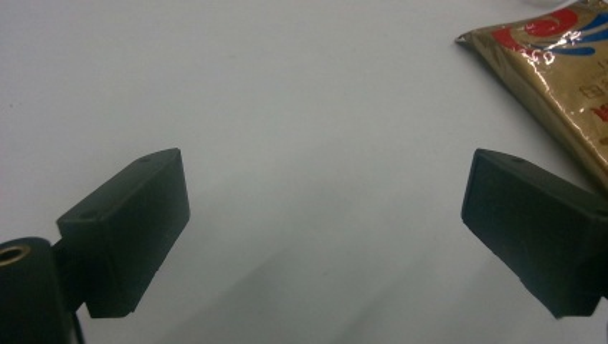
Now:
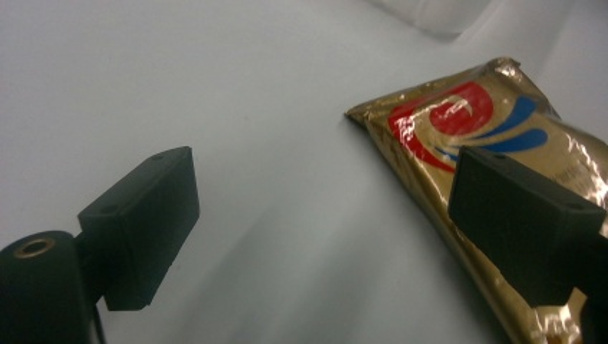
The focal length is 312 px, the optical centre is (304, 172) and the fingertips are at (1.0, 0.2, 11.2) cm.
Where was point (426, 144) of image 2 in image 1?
[521, 42]
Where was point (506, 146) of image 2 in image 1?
[596, 37]
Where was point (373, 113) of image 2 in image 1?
[479, 31]
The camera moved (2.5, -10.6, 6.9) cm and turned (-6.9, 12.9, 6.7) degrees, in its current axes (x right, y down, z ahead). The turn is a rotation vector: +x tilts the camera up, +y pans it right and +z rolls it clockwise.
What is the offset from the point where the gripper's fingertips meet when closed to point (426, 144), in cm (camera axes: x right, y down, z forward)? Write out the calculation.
Same point in image 1: (521, 42)
Lens distortion: small
Without the rotation = (521, 42) rotated by (6.9, -12.9, -6.7) degrees = (422, -6)
Parallax in y = -6 - 144 = -150 px
Pixels from centre = -6 - 172 = -178 px
Depth = (focal length × move down - pixels from centre × move ahead) / parallax = (312 × (-10.6) - (-178) × 6.9) / (-150) = (-3307.2 - (-1228.2)) / (-150) = -2079 / (-150) = 13.9 cm
Right of the camera = (x - centre x) × depth / focal length = (426 - 304) × 13.9 / 312 = 5.4 cm
Down from the camera = (y - centre y) × depth / focal length = (144 - 172) × 13.9 / 312 = -1.2 cm
Offset = (right, down, depth) - fingertips = (5.4, -1.2, 13.9) - (1.0, 0.2, 11.2) = (4.4, -1.4, 2.7) cm
Is that point where the fingertips would close? no
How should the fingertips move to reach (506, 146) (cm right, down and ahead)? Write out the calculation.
Same point in image 1: (596, 37)
Lens distortion: small
Without the rotation = (596, 37) rotated by (6.9, -12.9, -6.7) degrees = (482, -11)
Parallax in y = -11 - 146 = -157 px
Pixels from centre = -11 - 172 = -183 px
Depth = (focal length × move down - pixels from centre × move ahead) / parallax = (312 × (-10.6) - (-183) × 6.9) / (-157) = (-3307.2 - (-1262.7)) / (-157) = -2044.5 / (-157) = 13.0 cm
Right of the camera = (x - centre x) × depth / focal length = (506 - 304) × 13.0 / 312 = 8.4 cm
Down from the camera = (y - centre y) × depth / focal length = (146 - 172) × 13.0 / 312 = -1.1 cm
Offset = (right, down, depth) - fingertips = (8.4, -1.1, 13.0) - (1.0, 0.2, 11.2) = (7.4, -1.3, 1.8) cm
Is that point where the fingertips would close? no
